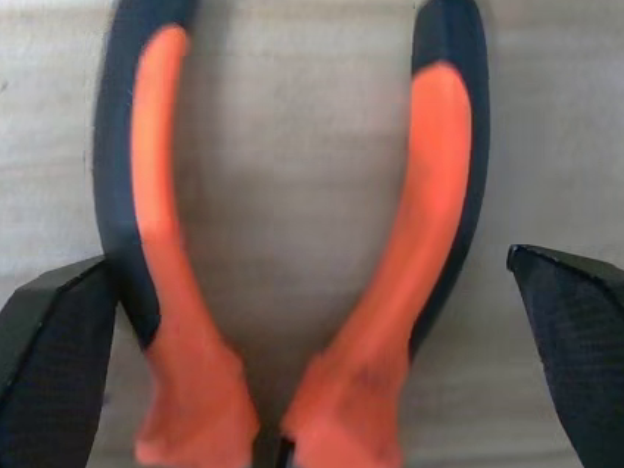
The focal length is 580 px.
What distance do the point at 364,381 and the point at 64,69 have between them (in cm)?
7.6

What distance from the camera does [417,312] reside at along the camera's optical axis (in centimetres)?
10.2

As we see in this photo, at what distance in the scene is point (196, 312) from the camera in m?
0.093

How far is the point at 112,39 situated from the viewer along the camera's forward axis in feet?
0.300

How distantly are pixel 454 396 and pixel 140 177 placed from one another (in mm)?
76

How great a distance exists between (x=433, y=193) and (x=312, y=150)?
0.079ft

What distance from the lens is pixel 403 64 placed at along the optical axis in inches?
4.42

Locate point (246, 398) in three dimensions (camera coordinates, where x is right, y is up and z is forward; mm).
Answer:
(-11, -27, 97)

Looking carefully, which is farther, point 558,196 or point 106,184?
point 558,196

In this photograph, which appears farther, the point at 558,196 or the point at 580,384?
the point at 558,196

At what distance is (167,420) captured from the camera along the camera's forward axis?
0.306 feet

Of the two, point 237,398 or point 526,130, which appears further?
point 526,130

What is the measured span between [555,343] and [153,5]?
84mm

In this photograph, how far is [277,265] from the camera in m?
0.110

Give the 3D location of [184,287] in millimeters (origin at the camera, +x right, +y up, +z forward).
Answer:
(-20, -9, 92)

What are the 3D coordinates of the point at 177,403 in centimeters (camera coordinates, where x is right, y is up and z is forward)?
(-2.2, -2.8, 9.4)

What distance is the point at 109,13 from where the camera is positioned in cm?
10.0

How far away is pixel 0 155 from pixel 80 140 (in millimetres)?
14

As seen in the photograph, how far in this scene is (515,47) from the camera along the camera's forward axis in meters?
0.116

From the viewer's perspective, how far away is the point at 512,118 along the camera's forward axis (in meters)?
0.117

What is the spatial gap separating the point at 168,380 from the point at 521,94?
86 mm
